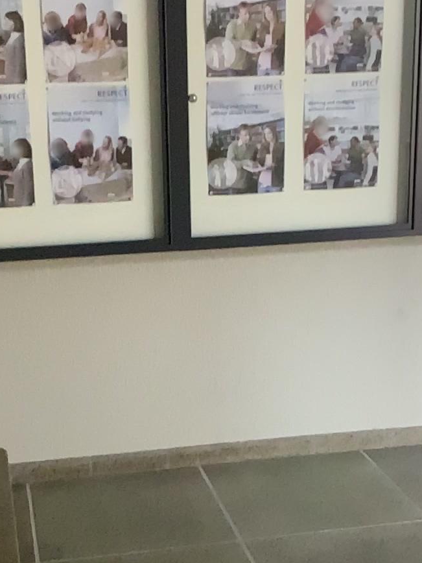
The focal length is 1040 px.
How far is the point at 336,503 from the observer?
374 cm

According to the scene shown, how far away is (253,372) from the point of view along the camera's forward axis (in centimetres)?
412

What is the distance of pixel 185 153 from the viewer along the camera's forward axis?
152 inches

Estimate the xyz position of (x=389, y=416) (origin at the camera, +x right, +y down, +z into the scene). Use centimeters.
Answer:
(74, 55, 429)

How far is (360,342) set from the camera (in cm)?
419

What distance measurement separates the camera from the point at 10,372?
3884 mm

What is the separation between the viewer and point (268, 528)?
3.56 metres

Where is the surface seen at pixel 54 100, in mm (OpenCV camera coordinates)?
(-560, -648, 3696)

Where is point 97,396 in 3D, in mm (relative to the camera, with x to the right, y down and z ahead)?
(-437, 445, 3991)

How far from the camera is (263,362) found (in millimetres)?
4118

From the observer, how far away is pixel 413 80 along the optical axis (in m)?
3.93

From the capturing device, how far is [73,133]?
3.75 metres
